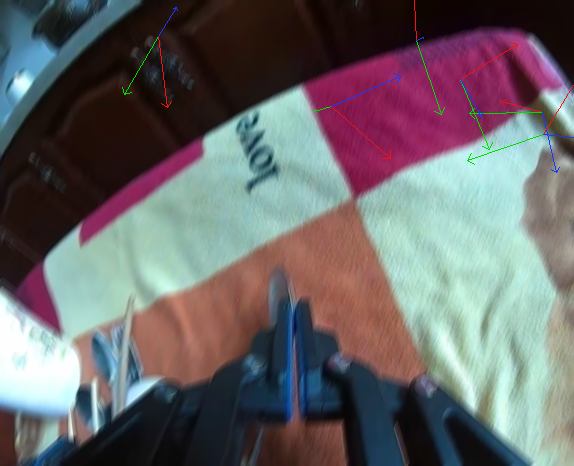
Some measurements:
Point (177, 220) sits 198 millimetres from the camera.
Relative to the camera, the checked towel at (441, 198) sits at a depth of 147 millimetres.
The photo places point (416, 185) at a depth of 156 millimetres.
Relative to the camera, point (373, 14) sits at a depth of 436 millimetres.
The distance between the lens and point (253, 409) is 63 millimetres.
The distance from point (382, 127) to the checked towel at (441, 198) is 62 millimetres.
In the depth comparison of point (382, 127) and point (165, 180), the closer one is point (382, 127).
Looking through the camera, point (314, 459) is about 98 millimetres away.
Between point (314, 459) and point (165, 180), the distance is 213 millimetres.
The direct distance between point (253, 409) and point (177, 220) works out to 164 millimetres.
